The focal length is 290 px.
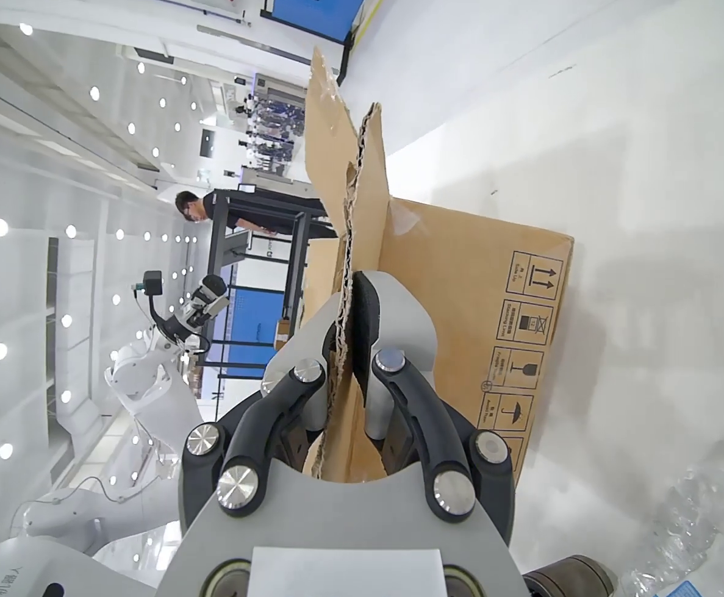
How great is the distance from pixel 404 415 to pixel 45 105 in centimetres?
556.6

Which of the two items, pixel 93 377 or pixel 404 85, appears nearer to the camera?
pixel 404 85

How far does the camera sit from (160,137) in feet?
16.374

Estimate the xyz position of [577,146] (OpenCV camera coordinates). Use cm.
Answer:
(22.4, -15.8, 29.4)

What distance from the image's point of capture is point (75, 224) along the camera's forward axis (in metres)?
4.059

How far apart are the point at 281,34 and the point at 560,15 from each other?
3.678 metres

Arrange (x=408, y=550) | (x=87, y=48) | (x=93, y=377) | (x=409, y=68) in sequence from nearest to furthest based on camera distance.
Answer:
(x=408, y=550)
(x=409, y=68)
(x=87, y=48)
(x=93, y=377)

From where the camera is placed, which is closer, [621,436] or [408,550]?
[408,550]

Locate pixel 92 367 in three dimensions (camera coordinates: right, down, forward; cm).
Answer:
(-460.6, 118.7, 468.1)

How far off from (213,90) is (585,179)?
6.304 metres

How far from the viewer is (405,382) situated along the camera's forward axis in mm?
82

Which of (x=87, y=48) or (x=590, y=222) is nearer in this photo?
(x=590, y=222)

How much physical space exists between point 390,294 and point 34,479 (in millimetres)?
6231

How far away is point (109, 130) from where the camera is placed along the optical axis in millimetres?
3985

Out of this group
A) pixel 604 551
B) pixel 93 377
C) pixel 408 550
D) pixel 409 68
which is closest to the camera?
pixel 408 550

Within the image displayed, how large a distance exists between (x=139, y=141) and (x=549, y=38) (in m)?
5.974

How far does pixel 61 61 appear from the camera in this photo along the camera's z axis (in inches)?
117.20

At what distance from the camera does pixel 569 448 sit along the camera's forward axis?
27.3cm

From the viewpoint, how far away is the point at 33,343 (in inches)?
140.89

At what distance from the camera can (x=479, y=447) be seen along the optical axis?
72 millimetres

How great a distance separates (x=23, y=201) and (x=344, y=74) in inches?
171.36

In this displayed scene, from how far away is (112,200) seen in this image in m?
4.706

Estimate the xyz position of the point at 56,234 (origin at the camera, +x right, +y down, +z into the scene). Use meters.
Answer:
(-4.293, -0.886, 3.735)
